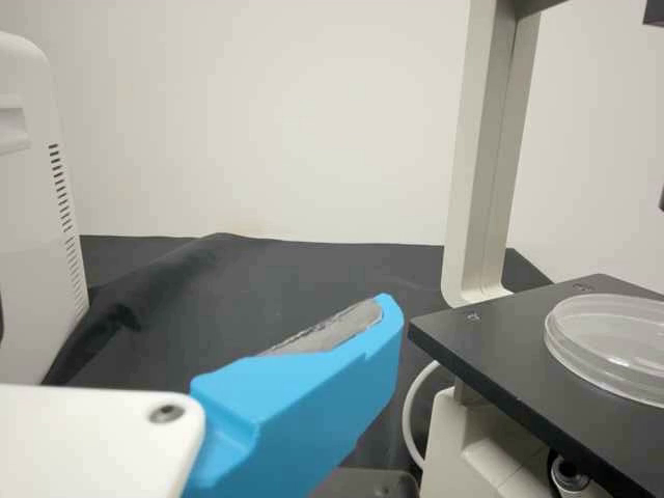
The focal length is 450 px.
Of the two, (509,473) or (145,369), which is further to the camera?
(145,369)

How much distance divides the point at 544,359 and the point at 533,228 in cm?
63.2

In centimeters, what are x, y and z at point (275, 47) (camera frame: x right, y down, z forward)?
(-10.1, -35.6, 80.5)

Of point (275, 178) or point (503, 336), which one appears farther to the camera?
point (275, 178)

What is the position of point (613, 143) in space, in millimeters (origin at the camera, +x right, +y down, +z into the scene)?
(453, -168, 737)

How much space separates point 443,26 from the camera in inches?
30.32

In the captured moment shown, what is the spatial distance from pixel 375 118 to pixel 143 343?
0.55m

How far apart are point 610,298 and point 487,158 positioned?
111 mm

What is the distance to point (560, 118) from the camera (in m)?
0.73

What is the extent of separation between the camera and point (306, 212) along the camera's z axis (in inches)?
35.03

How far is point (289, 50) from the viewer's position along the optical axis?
2.641 ft

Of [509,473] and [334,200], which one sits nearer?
[509,473]

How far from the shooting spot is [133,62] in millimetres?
838

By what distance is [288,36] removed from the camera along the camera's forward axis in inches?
31.43

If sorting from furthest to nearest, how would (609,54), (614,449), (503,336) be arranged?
(609,54), (503,336), (614,449)

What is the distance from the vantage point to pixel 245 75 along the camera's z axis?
825 mm

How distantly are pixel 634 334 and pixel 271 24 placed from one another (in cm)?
75.6

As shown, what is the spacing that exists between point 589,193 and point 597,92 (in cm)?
16.0

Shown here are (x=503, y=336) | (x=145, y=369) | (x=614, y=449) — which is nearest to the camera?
(x=614, y=449)

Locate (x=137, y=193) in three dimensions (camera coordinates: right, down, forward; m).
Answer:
(-0.392, -0.110, 0.913)

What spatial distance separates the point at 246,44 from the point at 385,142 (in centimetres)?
30.3

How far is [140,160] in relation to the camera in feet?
2.93

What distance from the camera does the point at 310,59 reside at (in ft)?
2.64
